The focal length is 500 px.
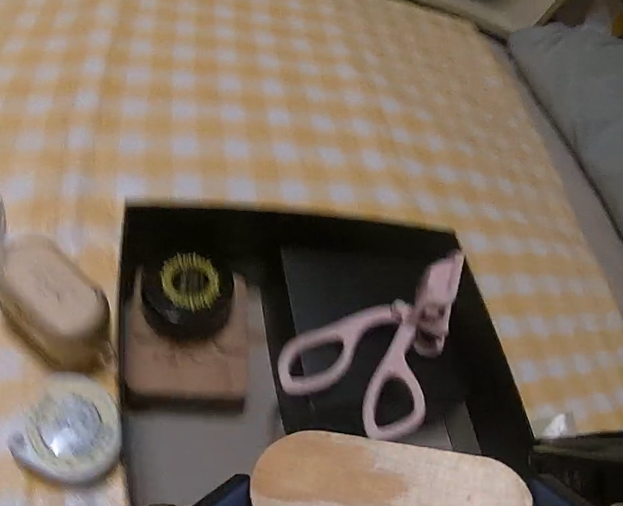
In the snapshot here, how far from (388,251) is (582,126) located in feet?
1.517

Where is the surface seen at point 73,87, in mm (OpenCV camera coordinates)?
(-185, -137, 339)

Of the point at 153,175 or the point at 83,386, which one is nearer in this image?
the point at 83,386

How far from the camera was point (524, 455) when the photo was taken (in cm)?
22.5

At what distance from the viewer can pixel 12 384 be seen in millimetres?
217

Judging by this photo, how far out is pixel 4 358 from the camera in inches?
8.78

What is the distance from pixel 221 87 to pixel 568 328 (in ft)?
1.207

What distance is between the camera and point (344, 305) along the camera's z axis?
266mm

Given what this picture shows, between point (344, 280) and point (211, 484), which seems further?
point (344, 280)

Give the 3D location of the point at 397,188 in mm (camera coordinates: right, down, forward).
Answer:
(69, -55, 408)

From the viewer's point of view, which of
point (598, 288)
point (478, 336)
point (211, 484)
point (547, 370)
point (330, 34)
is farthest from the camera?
point (330, 34)

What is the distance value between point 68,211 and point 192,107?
0.136 m

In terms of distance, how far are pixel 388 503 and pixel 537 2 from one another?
834mm

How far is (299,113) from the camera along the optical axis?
1.365 feet

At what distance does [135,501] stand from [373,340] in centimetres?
14.7

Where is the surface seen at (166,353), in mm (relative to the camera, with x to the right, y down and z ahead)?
(-75, 47, 241)

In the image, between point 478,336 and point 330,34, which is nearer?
point 478,336

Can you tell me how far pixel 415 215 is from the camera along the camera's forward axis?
39.9 cm

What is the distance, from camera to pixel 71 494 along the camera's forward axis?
0.644 ft

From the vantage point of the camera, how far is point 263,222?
0.268 metres

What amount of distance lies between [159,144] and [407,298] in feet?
0.679

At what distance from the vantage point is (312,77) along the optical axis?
45.0 cm

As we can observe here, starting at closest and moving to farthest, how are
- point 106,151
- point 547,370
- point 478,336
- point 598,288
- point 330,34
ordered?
point 478,336
point 106,151
point 547,370
point 598,288
point 330,34
